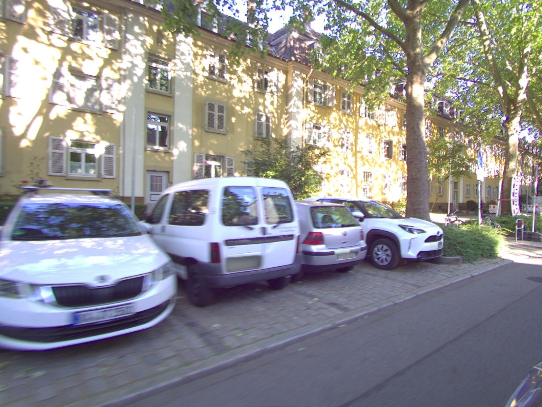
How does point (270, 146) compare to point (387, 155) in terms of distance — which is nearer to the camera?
point (270, 146)

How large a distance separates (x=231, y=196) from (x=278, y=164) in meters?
13.8

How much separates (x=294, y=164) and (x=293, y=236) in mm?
13813

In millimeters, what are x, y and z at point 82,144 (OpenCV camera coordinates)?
(-10130, -3029, 18159)

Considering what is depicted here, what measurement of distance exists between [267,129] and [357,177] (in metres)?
11.5

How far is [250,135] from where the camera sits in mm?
20861

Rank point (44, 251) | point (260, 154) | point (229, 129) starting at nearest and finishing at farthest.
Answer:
point (44, 251)
point (229, 129)
point (260, 154)

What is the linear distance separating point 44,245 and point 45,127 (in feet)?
43.4

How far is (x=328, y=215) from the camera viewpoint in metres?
6.67

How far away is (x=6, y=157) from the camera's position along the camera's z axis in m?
13.4

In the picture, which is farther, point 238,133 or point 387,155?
point 387,155

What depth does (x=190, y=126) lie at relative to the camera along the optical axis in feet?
59.8

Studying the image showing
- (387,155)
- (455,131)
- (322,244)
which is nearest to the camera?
(322,244)

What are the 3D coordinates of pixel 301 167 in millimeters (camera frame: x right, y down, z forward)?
(1792, -2004, 19626)

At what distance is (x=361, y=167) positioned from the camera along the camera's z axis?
27.3 meters

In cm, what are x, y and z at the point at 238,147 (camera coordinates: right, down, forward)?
(-194, -329, 2033)

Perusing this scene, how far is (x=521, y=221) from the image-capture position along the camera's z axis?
42.4 feet

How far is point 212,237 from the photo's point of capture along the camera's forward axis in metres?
4.43

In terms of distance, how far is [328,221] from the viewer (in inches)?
242

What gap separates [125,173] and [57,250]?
1363 centimetres

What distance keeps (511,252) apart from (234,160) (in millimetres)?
14370

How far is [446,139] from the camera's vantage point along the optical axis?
100 ft

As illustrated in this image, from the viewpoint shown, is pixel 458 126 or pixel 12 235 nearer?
pixel 12 235
